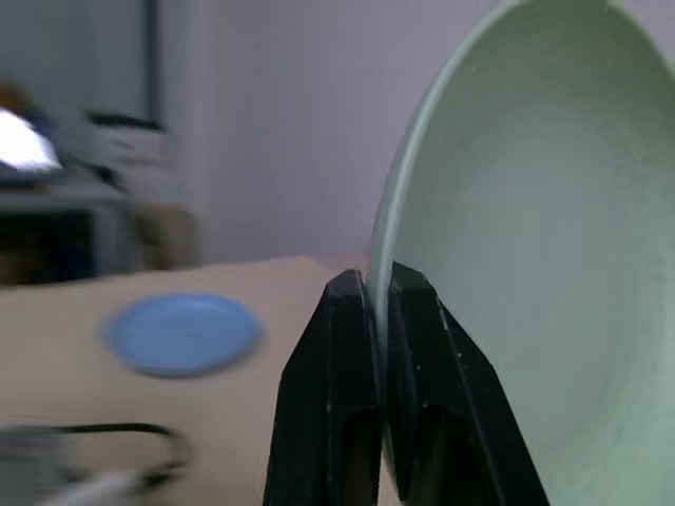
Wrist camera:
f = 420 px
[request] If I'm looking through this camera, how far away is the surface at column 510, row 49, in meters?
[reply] Roughly 0.112 m.
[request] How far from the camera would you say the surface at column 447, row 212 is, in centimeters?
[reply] About 11.4 cm.
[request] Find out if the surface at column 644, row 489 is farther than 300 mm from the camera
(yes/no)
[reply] no
